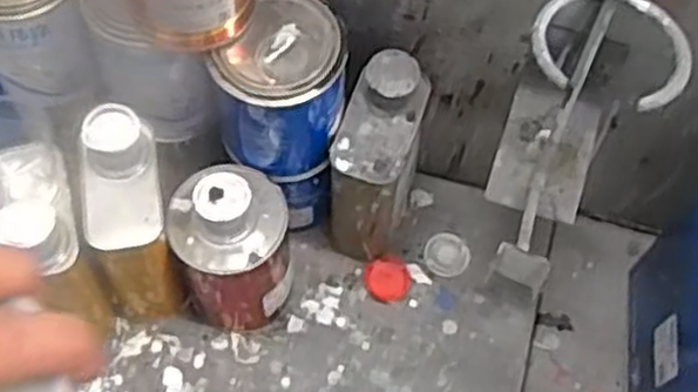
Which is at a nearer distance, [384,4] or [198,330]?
[384,4]

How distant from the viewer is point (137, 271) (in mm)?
845

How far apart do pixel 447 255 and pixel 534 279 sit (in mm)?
273

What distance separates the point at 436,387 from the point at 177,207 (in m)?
0.294

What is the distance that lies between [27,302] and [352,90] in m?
0.470

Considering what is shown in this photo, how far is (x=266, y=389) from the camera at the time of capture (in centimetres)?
81.8

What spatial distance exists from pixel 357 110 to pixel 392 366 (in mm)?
248

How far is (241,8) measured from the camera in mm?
647

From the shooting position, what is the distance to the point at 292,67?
662 mm

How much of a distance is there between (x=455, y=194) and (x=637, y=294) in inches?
8.04

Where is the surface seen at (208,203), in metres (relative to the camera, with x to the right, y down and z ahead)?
(-0.112, 0.006, 0.700)

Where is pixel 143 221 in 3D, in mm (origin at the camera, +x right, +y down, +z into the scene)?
(-163, 20, 702)

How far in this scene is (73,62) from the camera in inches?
29.01

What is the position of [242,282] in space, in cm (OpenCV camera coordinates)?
(-9.8, 7.9, 80.8)

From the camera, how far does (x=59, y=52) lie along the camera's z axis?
2.362 feet

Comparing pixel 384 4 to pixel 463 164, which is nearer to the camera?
pixel 384 4

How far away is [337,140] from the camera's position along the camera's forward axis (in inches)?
28.83

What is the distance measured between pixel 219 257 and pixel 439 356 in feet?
0.795

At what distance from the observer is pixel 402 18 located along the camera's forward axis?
2.361 feet

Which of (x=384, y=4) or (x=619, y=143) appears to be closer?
(x=384, y=4)

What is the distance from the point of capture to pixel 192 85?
73.4 cm
